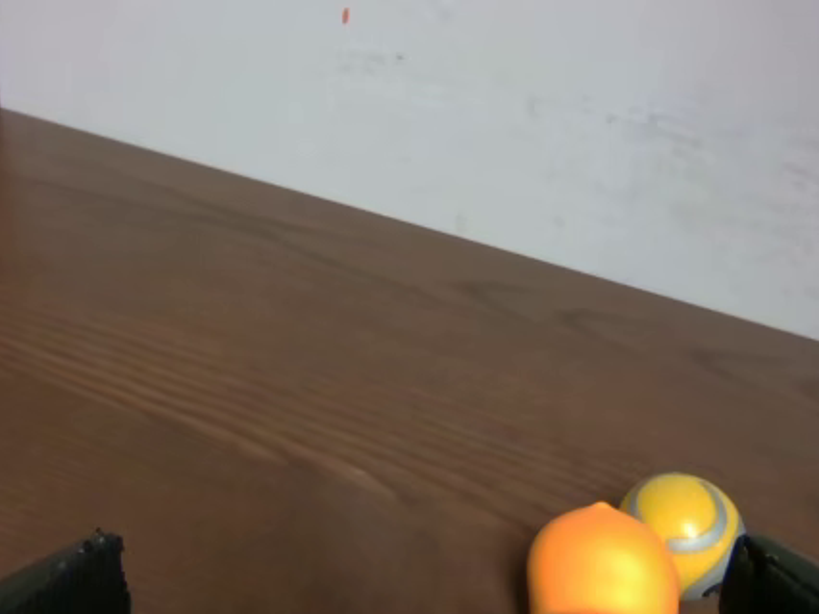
Would the gripper still be short of the ball after advancing 10 cm in the direction it points? Yes
For the ball, what's the left/right correction for the gripper in cm? Leave out the unit. Positive means right. 12.0
